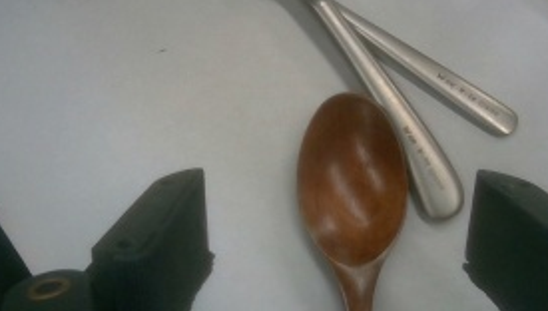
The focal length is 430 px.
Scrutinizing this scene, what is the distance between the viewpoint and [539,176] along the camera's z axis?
0.546 feet

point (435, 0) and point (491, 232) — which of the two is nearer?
point (491, 232)

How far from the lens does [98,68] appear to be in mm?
205

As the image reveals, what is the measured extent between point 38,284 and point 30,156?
14.2 cm

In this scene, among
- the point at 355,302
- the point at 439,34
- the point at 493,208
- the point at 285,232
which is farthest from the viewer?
the point at 439,34

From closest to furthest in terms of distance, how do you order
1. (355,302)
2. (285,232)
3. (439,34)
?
(355,302)
(285,232)
(439,34)

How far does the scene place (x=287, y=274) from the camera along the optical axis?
16.5 centimetres

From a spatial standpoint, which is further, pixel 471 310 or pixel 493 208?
pixel 471 310

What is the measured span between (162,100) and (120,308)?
0.449ft

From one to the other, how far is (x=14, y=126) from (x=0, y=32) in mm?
53

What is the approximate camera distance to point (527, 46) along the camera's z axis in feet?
0.611

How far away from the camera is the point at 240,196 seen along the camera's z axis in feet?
0.581

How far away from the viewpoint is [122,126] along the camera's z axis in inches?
7.63

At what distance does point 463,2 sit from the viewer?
19.7cm

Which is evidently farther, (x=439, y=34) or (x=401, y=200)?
(x=439, y=34)

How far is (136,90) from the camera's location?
19.9 centimetres

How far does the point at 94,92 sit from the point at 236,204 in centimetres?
8.5

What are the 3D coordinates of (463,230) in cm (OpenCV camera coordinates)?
(7.3, 2.9, 16.3)

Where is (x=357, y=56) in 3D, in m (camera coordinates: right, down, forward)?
(0.036, -0.042, 0.183)

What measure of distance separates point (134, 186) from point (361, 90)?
10.5 centimetres

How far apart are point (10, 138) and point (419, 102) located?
180mm

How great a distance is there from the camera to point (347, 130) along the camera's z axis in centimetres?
16.2

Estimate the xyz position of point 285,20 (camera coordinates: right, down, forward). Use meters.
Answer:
(0.006, -0.062, 0.203)
